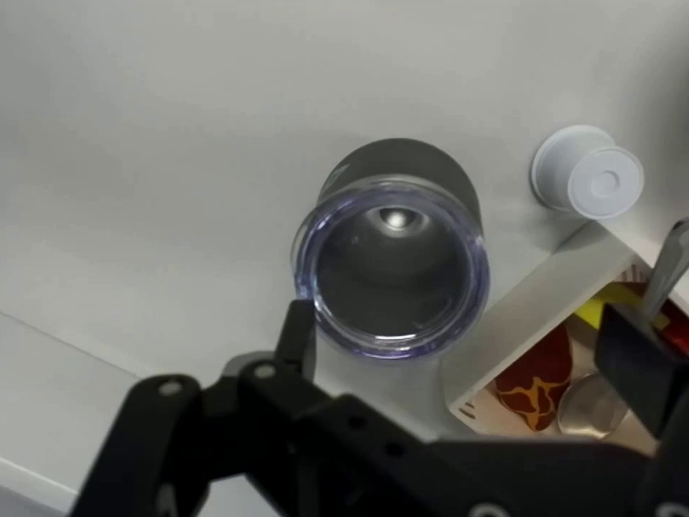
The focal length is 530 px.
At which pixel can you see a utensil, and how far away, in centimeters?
(677, 259), 24.1 centimeters

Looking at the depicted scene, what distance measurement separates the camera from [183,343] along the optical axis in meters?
0.38

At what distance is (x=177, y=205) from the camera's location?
34.3cm

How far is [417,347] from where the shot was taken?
229 millimetres

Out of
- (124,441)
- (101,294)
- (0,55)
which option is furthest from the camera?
(101,294)

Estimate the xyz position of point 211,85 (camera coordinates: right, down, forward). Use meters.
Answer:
(-0.078, -0.102, 0.312)

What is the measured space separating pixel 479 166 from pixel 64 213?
10.65 inches

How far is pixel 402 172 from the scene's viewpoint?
0.711 feet

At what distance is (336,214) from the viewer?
0.710ft

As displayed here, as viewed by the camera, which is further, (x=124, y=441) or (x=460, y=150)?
(x=460, y=150)

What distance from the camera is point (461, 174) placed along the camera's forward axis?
0.869 feet

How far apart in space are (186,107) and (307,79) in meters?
0.08

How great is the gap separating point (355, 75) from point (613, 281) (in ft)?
0.60

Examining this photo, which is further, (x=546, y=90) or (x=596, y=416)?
(x=596, y=416)

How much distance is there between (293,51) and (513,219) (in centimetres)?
16.4

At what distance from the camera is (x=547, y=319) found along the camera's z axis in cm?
28.4

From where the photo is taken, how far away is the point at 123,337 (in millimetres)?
385

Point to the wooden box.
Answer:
(531, 313)

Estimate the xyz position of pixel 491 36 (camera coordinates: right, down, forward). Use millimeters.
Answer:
(81, -122, 287)

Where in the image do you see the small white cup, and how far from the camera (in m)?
(588,176), 0.264 m
